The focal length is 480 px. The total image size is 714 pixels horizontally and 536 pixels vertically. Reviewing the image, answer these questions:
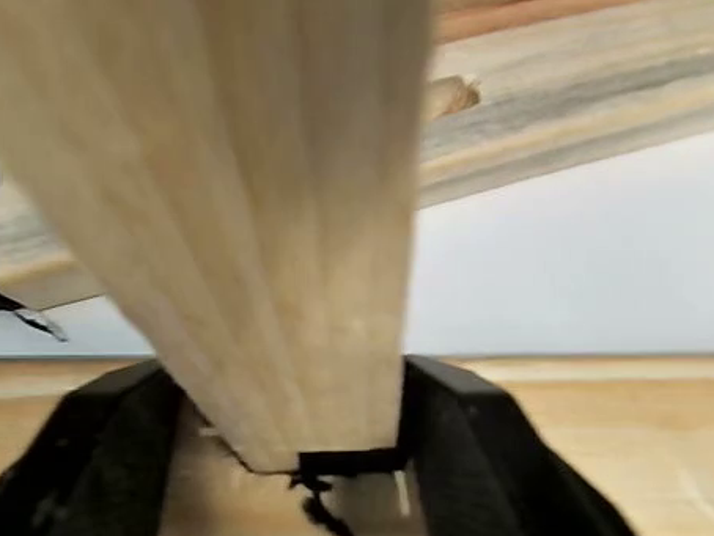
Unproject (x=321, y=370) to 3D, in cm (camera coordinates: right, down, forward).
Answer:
(-0.5, 1.4, 6.5)

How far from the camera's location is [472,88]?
142 millimetres

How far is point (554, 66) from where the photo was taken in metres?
0.15

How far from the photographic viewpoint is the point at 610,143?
0.502ft

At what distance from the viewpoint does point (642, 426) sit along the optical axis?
105 mm

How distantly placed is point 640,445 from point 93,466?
10.6 centimetres

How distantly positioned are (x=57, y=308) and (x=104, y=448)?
0.08m

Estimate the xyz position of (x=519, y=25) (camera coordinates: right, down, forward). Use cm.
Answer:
(4.9, -7.2, 16.3)

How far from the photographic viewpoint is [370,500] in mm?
93

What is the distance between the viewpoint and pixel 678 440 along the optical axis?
0.344 feet

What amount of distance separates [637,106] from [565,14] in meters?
0.04

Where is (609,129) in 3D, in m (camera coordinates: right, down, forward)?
(0.069, -0.037, 0.147)

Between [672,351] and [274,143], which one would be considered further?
[672,351]

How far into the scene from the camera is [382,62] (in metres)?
0.04

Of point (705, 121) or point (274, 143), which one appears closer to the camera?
point (274, 143)

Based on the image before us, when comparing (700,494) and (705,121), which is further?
(705,121)

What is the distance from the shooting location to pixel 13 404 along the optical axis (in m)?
0.10

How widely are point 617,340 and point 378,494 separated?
7.4 cm

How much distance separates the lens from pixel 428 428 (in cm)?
7.8

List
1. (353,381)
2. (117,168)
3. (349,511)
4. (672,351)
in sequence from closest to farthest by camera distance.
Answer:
(117,168)
(353,381)
(349,511)
(672,351)

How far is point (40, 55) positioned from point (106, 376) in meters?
0.06

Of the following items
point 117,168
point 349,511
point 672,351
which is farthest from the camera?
point 672,351

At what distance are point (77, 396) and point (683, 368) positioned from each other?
125mm
